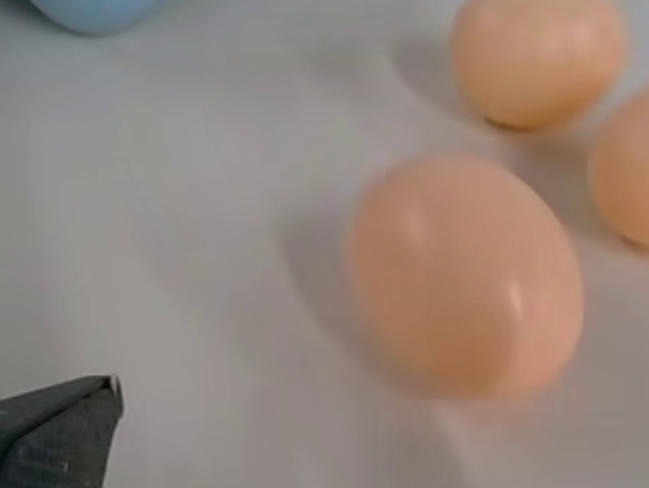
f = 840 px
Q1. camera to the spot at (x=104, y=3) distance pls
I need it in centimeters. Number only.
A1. 24

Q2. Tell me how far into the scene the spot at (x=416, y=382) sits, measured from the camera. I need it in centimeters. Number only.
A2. 17

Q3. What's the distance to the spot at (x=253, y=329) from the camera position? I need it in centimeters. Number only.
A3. 18

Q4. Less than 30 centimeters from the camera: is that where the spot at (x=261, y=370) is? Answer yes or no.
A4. yes

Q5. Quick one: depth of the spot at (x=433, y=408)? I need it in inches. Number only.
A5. 7

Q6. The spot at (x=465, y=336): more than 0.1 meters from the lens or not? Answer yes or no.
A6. yes

